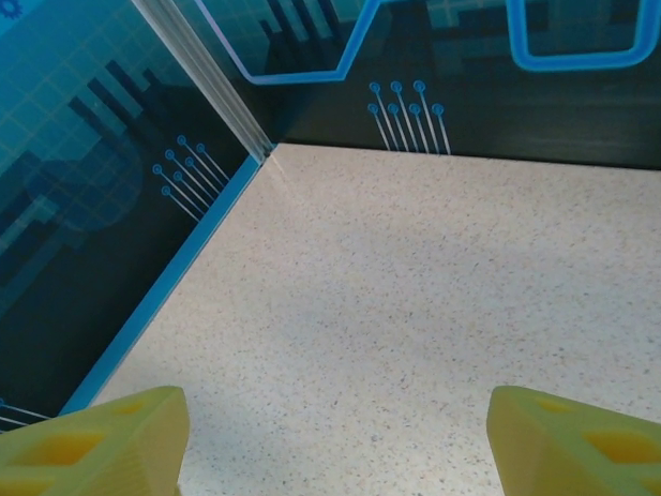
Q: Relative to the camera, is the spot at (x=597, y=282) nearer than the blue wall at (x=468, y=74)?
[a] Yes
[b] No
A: a
